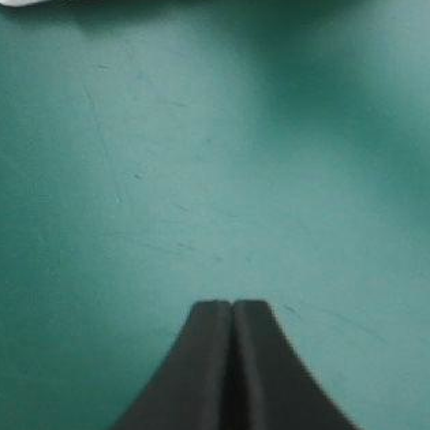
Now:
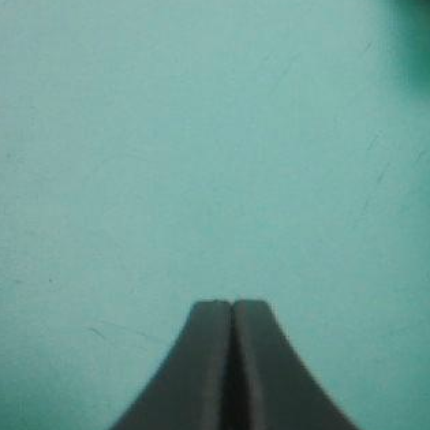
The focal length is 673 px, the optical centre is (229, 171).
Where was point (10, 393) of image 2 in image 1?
hidden
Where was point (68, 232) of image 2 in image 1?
[264, 215]
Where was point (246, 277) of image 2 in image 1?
out of view
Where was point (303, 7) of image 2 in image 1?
out of view
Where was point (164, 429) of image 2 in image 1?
on the gripper
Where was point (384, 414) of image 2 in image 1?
out of view
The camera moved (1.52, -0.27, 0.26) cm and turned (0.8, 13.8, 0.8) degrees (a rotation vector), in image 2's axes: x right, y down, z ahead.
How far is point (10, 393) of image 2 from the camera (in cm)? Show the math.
Match in image 1: hidden, so can't triangulate
Depth by eye ~ 30.4 cm
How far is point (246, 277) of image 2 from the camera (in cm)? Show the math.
Match in image 1: out of view, so can't triangulate
Depth by eye ~ 35.3 cm
